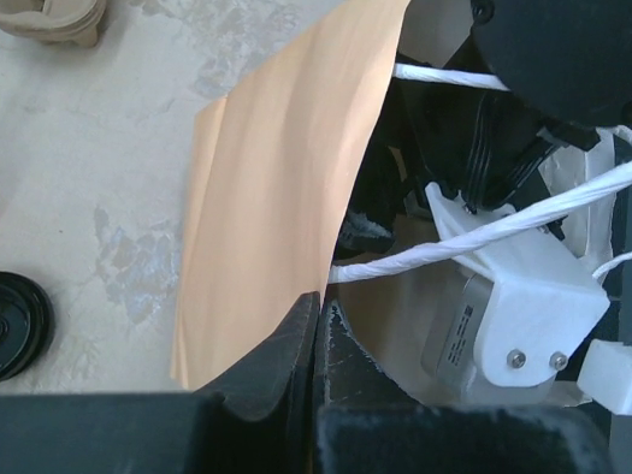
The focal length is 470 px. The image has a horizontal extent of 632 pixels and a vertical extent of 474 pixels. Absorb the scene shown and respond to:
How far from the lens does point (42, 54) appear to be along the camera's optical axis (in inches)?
19.54

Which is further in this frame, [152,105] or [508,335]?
[152,105]

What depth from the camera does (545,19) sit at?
8.7 centimetres

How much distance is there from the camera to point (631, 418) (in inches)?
15.08

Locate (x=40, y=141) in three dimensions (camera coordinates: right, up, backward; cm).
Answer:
(-26.8, 9.3, -46.9)

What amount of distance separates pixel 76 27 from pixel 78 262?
220 millimetres

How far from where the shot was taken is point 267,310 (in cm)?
17.6

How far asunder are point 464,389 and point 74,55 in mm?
517

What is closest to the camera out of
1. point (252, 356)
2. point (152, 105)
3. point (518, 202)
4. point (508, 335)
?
point (252, 356)

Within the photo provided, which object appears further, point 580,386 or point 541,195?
point 541,195

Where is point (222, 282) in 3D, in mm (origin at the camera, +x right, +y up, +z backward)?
(-45, -21, -228)

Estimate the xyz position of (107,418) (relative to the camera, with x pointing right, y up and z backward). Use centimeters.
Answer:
(-1.5, -1.3, -3.4)

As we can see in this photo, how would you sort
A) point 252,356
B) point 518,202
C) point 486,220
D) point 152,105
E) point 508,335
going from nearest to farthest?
point 252,356 → point 508,335 → point 486,220 → point 518,202 → point 152,105

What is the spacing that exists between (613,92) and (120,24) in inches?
21.09

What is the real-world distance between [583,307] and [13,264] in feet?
1.50

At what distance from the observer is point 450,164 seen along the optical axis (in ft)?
0.57

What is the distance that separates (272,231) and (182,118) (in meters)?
0.34

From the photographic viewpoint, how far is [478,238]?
139 mm

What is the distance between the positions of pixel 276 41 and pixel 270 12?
0.04m

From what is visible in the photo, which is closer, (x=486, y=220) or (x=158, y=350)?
(x=486, y=220)

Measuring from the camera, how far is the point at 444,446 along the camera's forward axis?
31mm

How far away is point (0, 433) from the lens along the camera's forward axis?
33mm

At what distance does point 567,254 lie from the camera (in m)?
0.16
